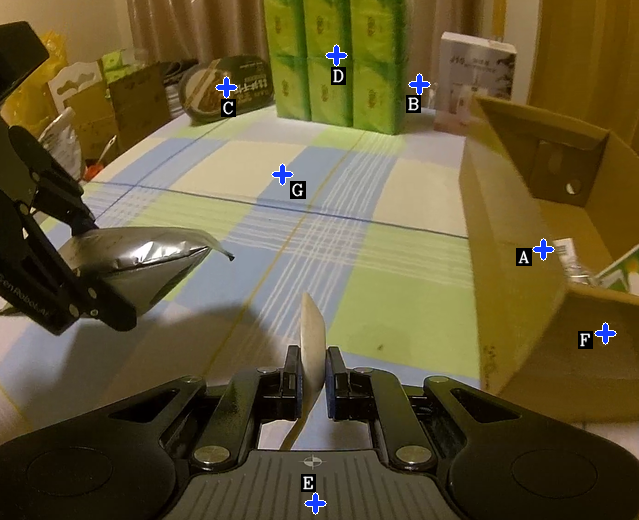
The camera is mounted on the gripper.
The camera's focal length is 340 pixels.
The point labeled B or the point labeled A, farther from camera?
the point labeled B
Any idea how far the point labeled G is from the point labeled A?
374 millimetres
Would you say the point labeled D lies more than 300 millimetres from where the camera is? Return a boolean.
true
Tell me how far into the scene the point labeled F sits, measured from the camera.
126 millimetres
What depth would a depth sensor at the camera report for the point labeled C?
629 millimetres
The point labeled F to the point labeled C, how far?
718 millimetres
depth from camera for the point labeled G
466 millimetres
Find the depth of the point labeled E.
43 millimetres
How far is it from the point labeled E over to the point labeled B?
1577 millimetres
